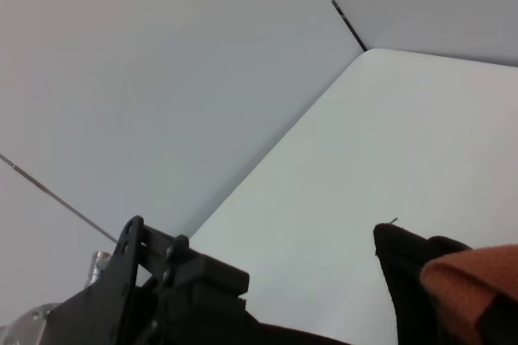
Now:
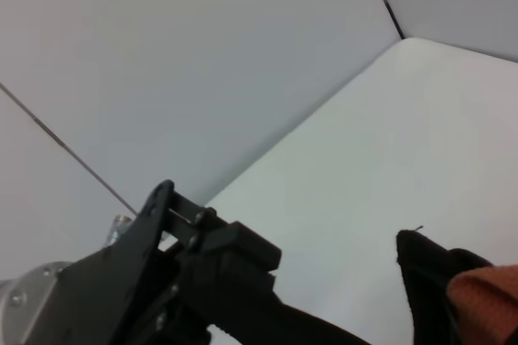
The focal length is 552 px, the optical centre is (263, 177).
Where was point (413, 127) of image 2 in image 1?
[384, 133]
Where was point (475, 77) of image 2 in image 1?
[437, 79]
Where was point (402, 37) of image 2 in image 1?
[364, 49]
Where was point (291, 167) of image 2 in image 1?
[272, 185]
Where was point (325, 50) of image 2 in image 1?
[292, 70]
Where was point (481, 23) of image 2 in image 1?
[436, 27]
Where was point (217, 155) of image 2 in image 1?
[199, 182]
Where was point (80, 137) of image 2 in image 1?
[63, 180]
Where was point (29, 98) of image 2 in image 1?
[8, 147]
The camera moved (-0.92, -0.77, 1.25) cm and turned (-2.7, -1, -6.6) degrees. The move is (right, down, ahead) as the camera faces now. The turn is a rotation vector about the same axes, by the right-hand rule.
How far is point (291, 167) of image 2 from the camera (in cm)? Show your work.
Same point in image 1: (272, 185)
Lens distortion: small
Corrected for the turn = (272, 185) rotated by (2.7, 1, 6.6) degrees = (282, 161)
Disparity in x = 282 - 291 = -9 px, too small to triangulate
Estimated depth ~ 63.9 cm
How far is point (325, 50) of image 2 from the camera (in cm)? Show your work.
Same point in image 1: (292, 70)
Lens distortion: small
Corrected for the turn = (292, 70) rotated by (2.7, 1, 6.6) degrees = (316, 47)
Disparity in x = 316 - 325 = -9 px, too small to triangulate
Estimated depth ~ 68.9 cm
